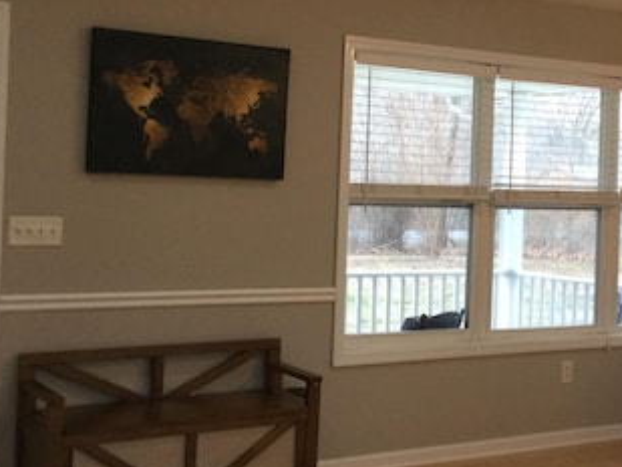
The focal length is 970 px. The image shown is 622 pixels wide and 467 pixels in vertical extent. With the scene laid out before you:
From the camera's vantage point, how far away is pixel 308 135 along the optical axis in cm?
441

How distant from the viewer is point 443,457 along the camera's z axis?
484cm

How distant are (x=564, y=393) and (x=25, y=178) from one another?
2949mm

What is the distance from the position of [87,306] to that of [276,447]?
95cm

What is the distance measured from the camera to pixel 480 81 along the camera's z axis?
15.7ft

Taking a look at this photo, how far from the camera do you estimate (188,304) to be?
423 cm

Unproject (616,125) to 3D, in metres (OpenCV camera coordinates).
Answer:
(1.67, -0.59, 5.15)

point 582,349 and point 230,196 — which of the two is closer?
point 230,196

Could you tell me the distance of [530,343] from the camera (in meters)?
5.01

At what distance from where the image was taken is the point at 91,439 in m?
3.65

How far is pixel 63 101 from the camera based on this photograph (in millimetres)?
3958

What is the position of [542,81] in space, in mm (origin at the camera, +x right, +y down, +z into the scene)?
(1204, -791, 4926)

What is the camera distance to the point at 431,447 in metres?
4.81

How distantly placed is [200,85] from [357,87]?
0.79 metres

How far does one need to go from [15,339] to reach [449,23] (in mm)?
2421

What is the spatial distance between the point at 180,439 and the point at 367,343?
1.18 meters

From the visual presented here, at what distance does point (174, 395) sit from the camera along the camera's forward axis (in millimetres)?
4199

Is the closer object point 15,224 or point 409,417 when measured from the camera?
point 15,224

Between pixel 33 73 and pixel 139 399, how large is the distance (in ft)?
4.52

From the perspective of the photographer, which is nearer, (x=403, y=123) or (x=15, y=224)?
(x=15, y=224)

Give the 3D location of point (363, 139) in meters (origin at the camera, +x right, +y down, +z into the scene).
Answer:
(0.25, -0.44, 4.55)
